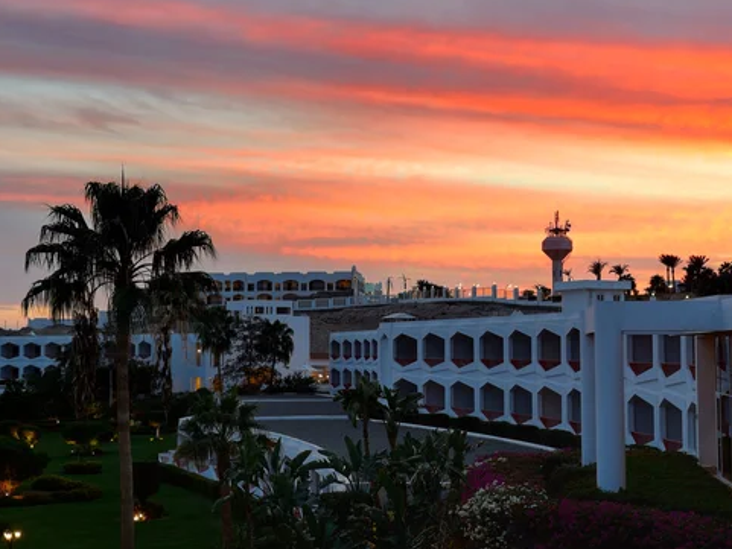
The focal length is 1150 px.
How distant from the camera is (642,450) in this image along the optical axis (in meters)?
29.9

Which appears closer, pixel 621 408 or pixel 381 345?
pixel 621 408

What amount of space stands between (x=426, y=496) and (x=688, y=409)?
18.4 metres

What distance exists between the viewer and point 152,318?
2357 cm

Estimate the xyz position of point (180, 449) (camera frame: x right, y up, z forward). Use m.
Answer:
(-5.37, -5.06, 33.14)

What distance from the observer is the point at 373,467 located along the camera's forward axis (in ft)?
76.1

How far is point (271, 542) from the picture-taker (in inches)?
811

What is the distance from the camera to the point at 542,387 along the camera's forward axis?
52.9 meters

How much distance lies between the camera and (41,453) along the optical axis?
5008cm

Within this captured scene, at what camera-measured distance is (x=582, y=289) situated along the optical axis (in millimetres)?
54374

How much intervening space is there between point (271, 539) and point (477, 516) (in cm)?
370

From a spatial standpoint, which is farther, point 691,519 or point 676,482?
point 676,482

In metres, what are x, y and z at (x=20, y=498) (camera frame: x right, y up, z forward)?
(-14.38, -9.31, 47.57)

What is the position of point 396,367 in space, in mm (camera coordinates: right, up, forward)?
(1770, -5408, 66992)

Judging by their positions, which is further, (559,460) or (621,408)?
(559,460)

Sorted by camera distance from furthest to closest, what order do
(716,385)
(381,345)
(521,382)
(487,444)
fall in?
(381,345)
(521,382)
(487,444)
(716,385)

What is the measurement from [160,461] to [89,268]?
34582mm

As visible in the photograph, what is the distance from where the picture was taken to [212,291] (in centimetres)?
2538

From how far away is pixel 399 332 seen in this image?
67328 millimetres

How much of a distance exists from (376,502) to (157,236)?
23.9 feet

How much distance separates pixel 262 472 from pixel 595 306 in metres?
7.64

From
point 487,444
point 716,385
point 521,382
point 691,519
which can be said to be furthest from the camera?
point 521,382

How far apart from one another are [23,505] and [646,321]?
110 feet
